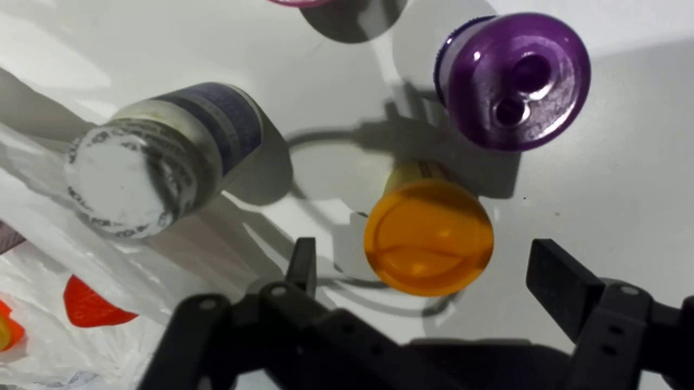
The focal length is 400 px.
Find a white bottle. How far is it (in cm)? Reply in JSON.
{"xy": [162, 162], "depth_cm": 12.6}
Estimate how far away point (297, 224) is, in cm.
22.8
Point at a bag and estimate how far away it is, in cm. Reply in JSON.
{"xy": [108, 260], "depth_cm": 16.7}
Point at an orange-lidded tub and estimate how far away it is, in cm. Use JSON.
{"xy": [428, 239], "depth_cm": 16.2}
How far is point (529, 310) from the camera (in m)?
0.234
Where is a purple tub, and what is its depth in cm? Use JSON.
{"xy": [518, 81], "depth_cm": 13.0}
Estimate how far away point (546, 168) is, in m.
0.198
